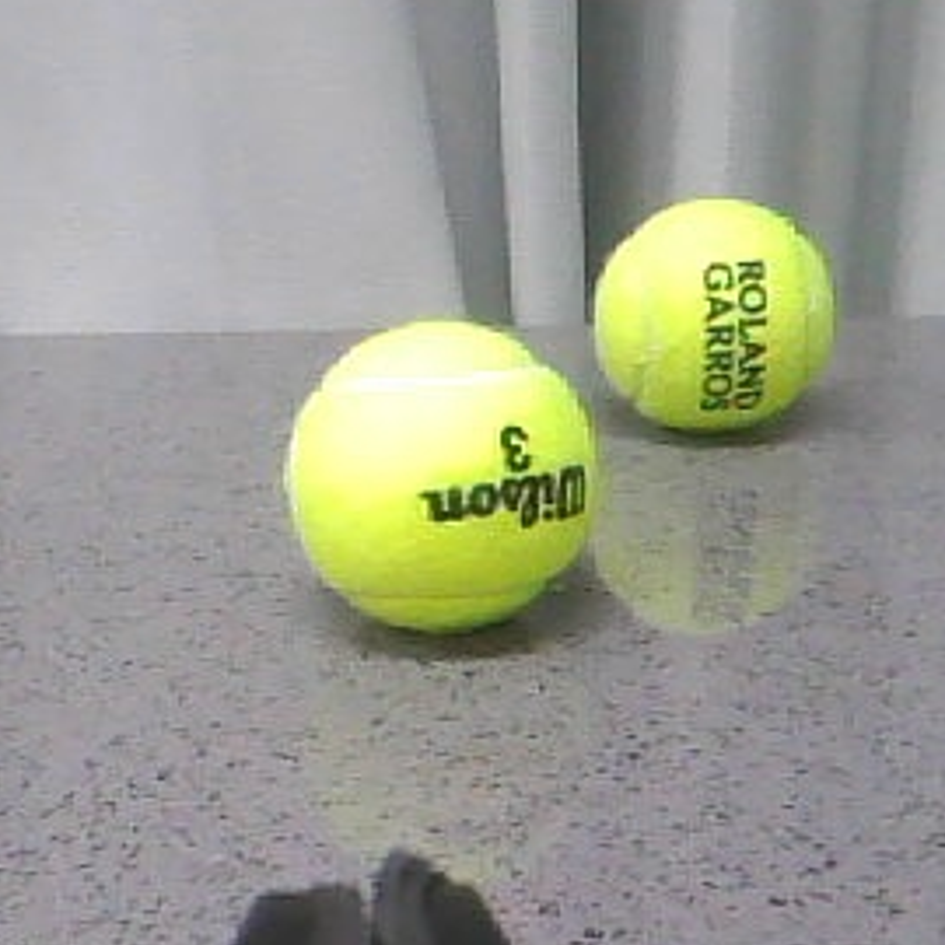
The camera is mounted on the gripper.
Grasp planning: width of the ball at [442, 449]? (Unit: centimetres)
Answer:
6.5 cm
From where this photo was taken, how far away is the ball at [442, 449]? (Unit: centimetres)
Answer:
34.6 cm
